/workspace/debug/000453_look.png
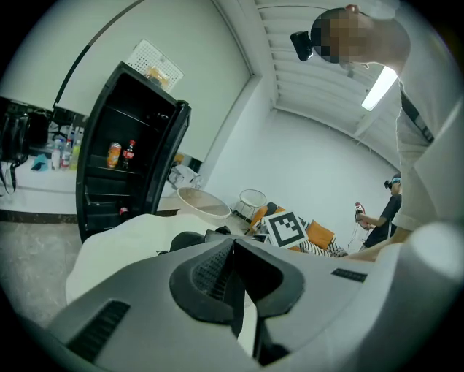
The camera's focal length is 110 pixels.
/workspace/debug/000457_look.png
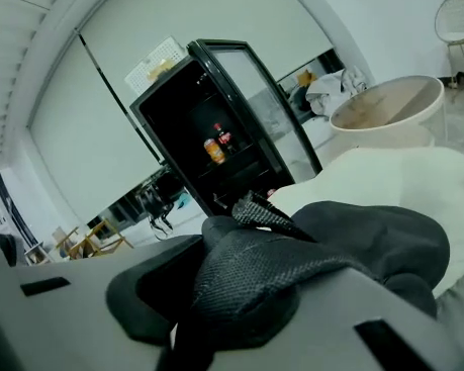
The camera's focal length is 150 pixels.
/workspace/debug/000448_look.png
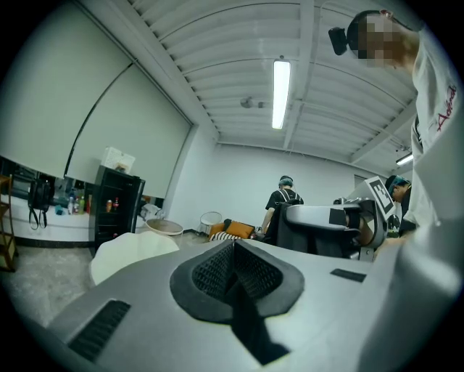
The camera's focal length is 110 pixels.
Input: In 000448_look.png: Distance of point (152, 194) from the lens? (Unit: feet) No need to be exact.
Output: ~6 ft
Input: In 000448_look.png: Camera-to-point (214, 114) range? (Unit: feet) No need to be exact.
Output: ~8 ft
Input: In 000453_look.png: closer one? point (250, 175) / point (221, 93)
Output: point (221, 93)
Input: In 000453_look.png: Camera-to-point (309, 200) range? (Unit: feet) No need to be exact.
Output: ~6 ft
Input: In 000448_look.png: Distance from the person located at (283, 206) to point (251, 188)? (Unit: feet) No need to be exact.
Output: ~9 ft
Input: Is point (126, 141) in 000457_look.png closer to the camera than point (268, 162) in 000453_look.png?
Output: yes
